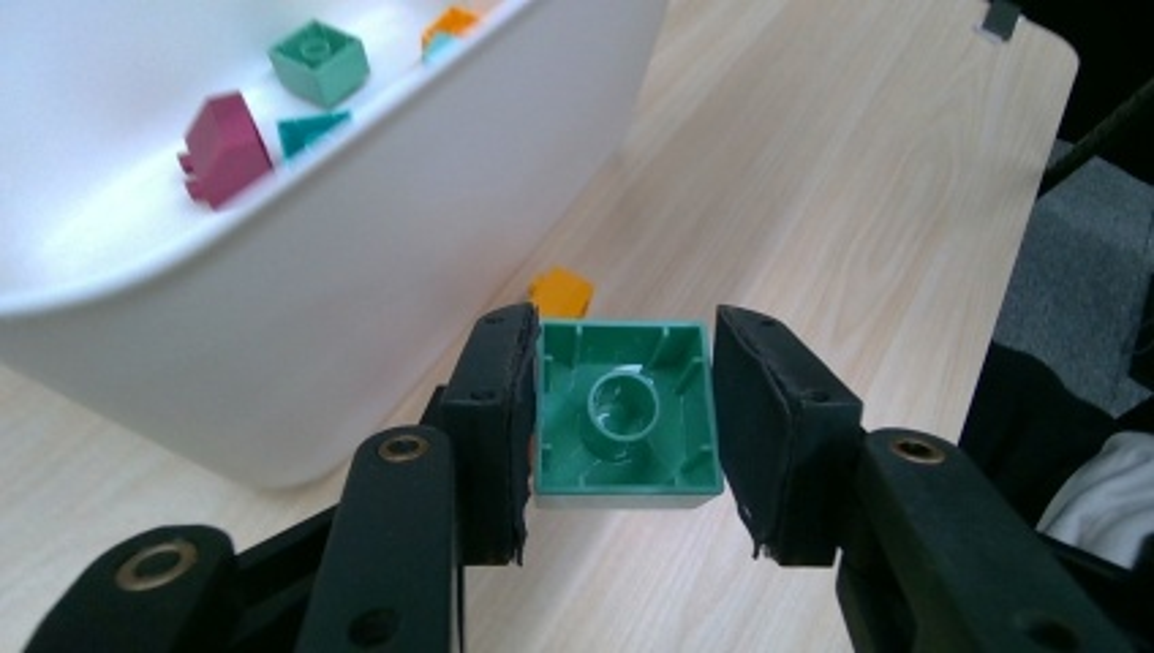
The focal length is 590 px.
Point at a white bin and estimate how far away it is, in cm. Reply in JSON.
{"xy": [243, 325], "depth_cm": 11.1}
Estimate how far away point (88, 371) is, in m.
0.100
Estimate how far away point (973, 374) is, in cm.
27.6
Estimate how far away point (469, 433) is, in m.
0.074
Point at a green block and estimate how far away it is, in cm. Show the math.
Position in the image: (319, 58)
Opposite edges: (287, 87), (357, 40)
Size in the image = √((357 − 287)² + (87 − 40)²) = 84 px
True size ≈ 4.1 cm
Depth = focal length × true size / size in the image = 590 × 4.1 / 84 = 28.8 cm
